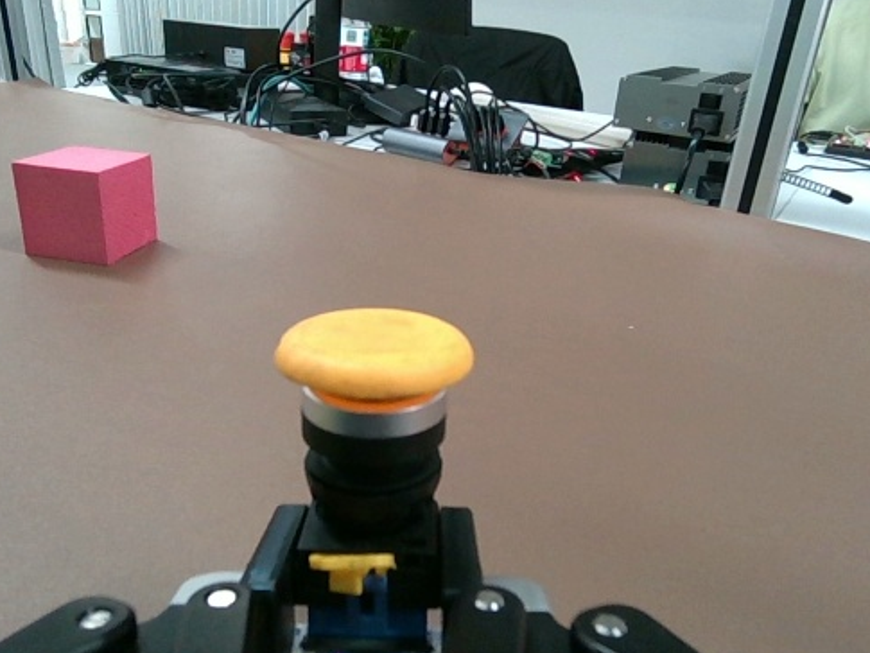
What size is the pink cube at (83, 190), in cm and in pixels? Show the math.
Actual size ≈ 7.6 cm
Edge pixels: (80, 148), (89, 263)
Size in pixels = √((89 − 80)² + (263 − 148)²) = 115 px
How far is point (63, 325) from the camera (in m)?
0.353
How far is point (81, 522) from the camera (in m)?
0.225
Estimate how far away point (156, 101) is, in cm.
106.3
